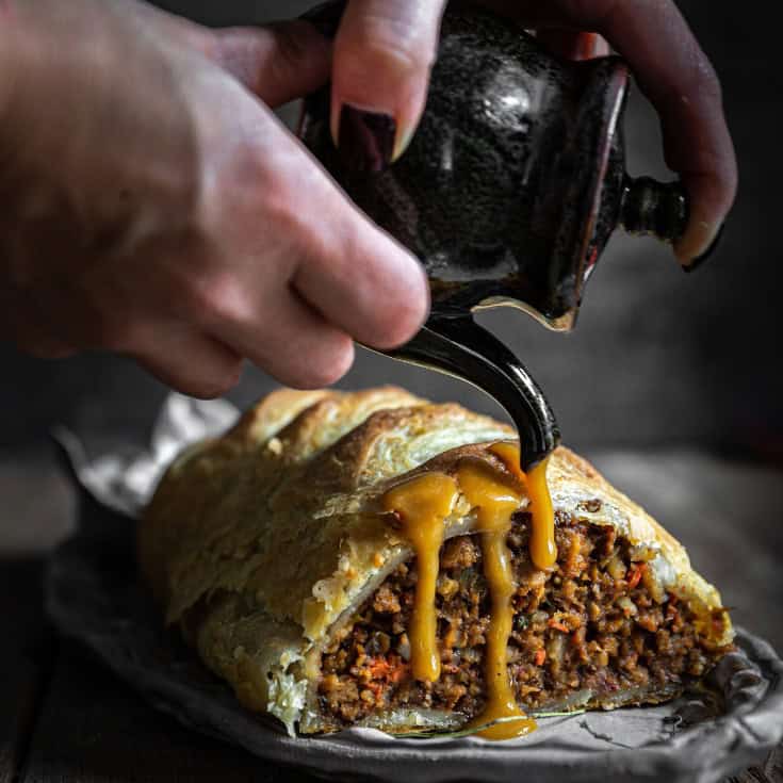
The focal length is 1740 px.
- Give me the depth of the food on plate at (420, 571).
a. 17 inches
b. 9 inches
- a
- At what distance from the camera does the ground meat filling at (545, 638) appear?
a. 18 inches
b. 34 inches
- a
